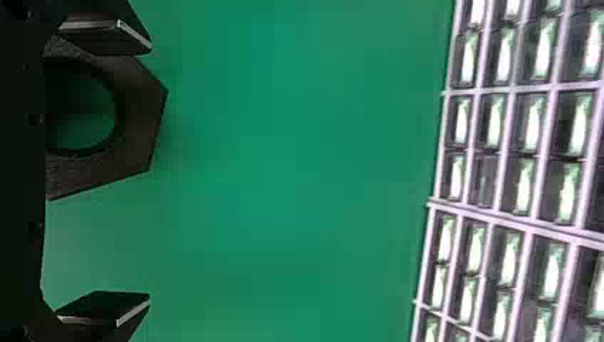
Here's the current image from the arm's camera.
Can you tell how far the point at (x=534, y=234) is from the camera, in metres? 0.366 m.
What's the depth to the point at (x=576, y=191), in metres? 0.338 m.
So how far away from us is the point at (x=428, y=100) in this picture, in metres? 0.443 m.
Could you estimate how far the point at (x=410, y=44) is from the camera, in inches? 16.0 in.
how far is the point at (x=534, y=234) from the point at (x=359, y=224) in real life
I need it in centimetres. 20.9 cm.
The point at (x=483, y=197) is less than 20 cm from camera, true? No.
